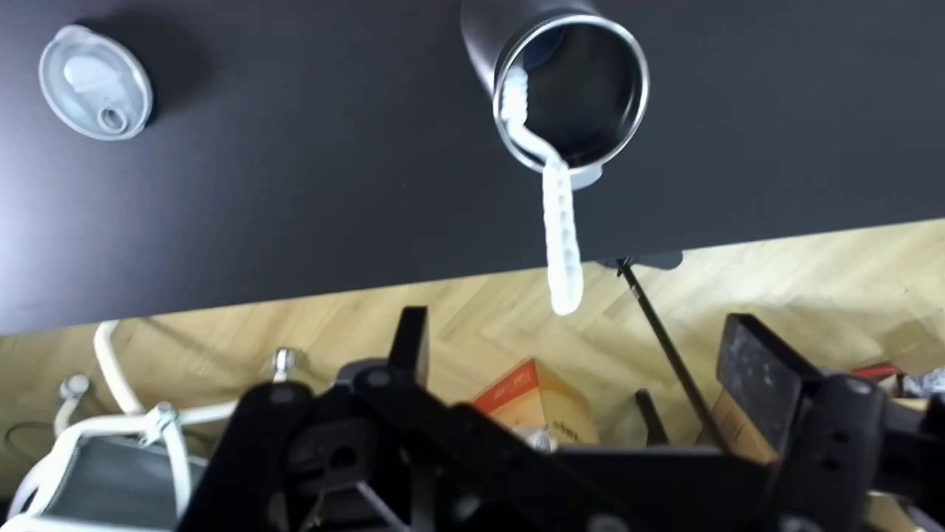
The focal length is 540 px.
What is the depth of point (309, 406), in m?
0.107
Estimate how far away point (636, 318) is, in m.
1.696
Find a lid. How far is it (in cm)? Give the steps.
Location: (97, 85)
Edge pixels: (66, 125), (125, 47)
Size in the image = sqrt((125 - 66)**2 + (125 - 47)**2) = 98 px
Real size ~ 9.1 cm
Distance = focal length * real size / size in the image = 540 * 9.1 / 98 = 50.1 cm
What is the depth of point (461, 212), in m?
0.591
